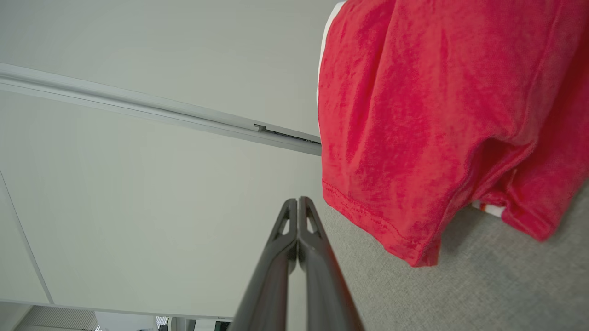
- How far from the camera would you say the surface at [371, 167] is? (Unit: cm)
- The surface at [371, 167] sits 17.1 cm from the camera.
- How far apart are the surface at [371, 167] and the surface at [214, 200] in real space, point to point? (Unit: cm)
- Going straight from the surface at [371, 167] to the surface at [214, 200] covers 76.9 cm.
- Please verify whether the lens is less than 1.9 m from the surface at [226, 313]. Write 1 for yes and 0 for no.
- 1
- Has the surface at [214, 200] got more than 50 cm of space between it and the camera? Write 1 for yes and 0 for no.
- 1
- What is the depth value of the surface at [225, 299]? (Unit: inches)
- The depth of the surface at [225, 299] is 43.4 in.
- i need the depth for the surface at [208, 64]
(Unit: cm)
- From the viewpoint of this photo, the surface at [208, 64] is 65.6 cm away.
